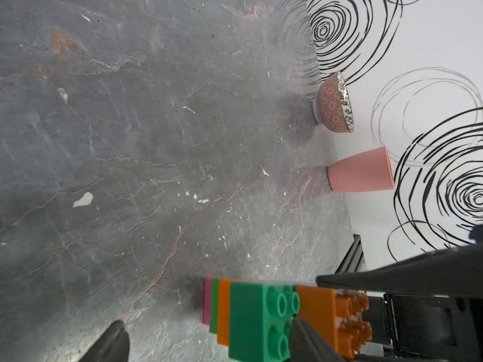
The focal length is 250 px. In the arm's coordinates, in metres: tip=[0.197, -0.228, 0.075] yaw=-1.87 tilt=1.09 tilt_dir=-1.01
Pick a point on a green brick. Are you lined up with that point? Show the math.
Green brick: at (264, 305)
Going straight down, the gripper lands at: (109, 307)
Error right in the image ≈ 0.032 m
Error up in the image ≈ 0.004 m
Image right, in the arm's axes = (cos(yaw), sin(yaw)) = (cos(-1.87), sin(-1.87)) = (-0.295, -0.956)
Image up, in the arm's axes = (-sin(yaw), cos(yaw)) = (0.956, -0.295)
Move = error right * image right + error up * image up = 0.032 * (-0.295, -0.956) + 0.004 * (0.956, -0.295) = (-0.006, -0.032) m
New position = tip + move = (0.197, -0.228) + (-0.006, -0.032) = (0.191, -0.260) m
Distance to move = sqrt((-0.006)^2 + (-0.032)^2) = 0.033 m
Lined up (within 0.02 m)? 0.033 >= 0.02, so no
